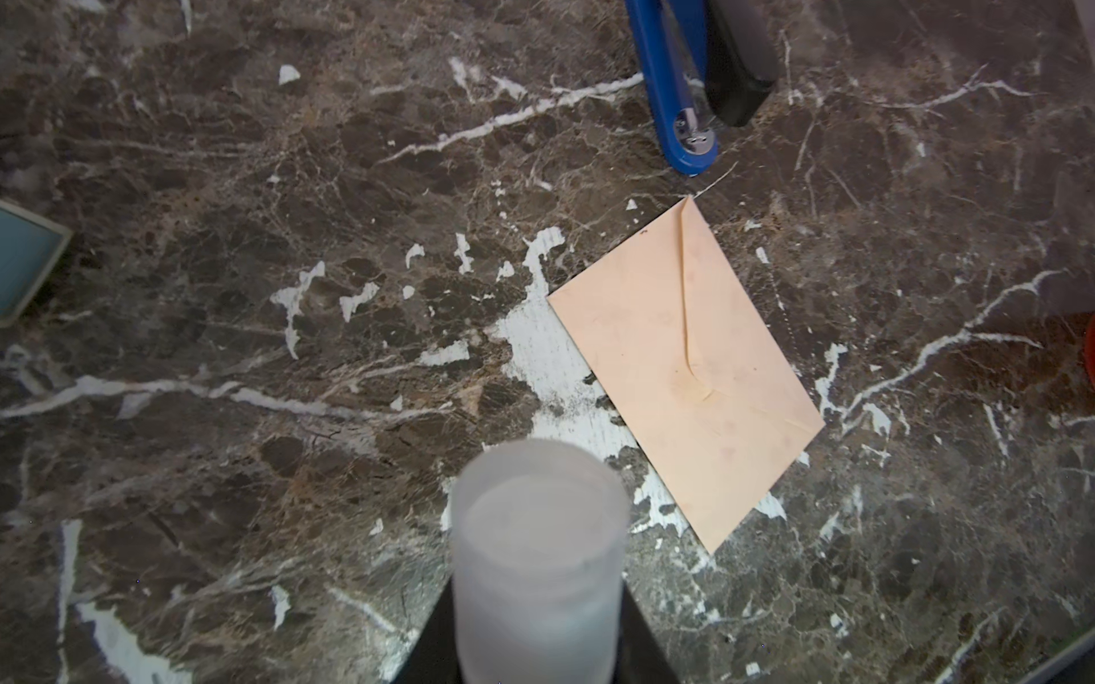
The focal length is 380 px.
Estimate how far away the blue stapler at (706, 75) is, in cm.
19.9
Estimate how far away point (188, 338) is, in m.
0.17
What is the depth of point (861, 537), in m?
0.24
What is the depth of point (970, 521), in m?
0.27
